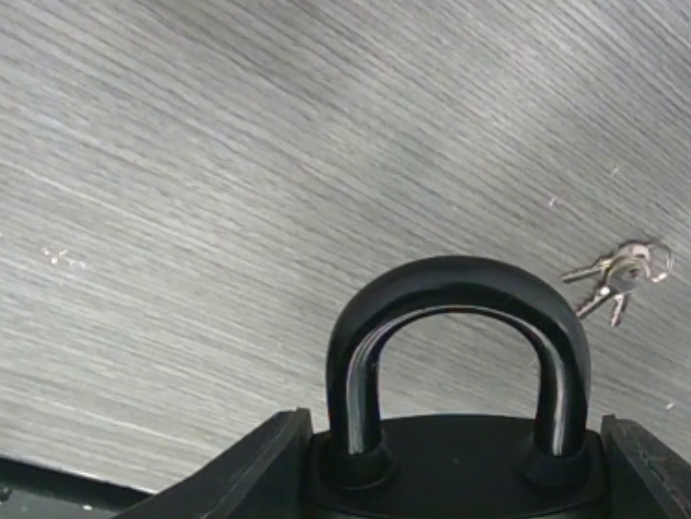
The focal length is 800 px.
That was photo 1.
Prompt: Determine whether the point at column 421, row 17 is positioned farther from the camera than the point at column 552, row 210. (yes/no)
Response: no

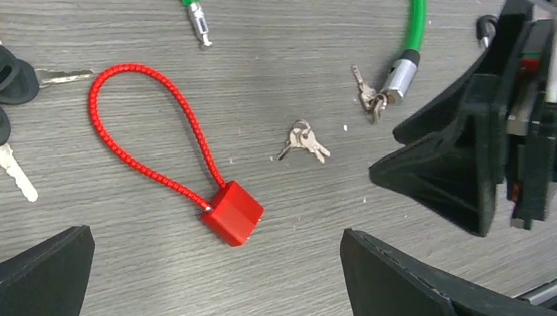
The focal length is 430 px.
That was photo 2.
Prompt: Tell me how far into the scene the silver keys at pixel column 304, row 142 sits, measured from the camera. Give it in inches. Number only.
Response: 13.6

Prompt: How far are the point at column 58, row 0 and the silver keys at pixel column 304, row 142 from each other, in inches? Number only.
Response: 7.8

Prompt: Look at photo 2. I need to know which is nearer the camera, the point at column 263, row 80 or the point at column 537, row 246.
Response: point at column 263, row 80

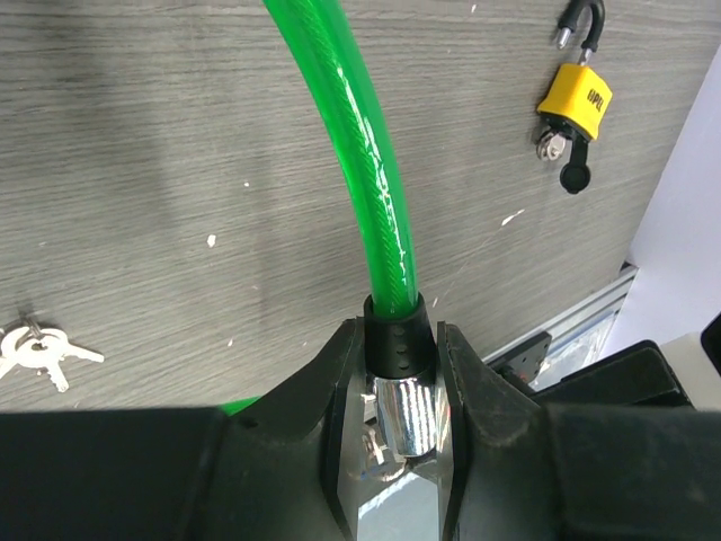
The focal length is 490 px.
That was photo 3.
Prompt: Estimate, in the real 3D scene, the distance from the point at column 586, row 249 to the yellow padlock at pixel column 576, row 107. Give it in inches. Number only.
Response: 9.2

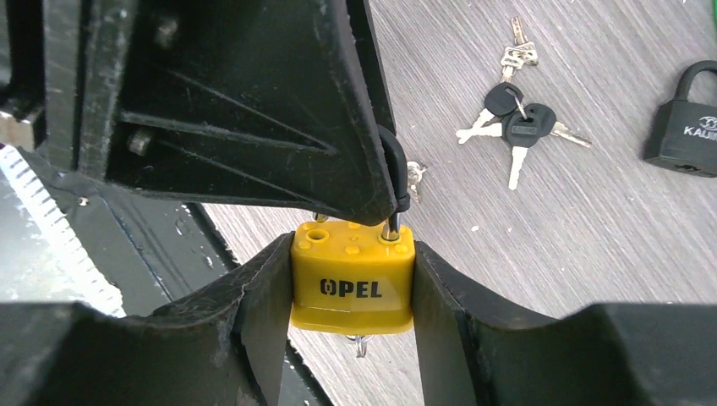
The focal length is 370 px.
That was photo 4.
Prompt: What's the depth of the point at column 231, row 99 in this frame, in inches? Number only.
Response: 3.2

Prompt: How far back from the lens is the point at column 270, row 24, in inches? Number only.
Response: 2.7

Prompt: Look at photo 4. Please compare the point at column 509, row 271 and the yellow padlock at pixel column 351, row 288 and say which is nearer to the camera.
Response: yellow padlock at pixel column 351, row 288

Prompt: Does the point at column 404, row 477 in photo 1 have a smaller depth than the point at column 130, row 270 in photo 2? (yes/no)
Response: yes

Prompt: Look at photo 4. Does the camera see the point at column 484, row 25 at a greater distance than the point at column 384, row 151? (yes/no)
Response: yes

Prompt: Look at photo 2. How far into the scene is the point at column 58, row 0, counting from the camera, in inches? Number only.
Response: 10.2

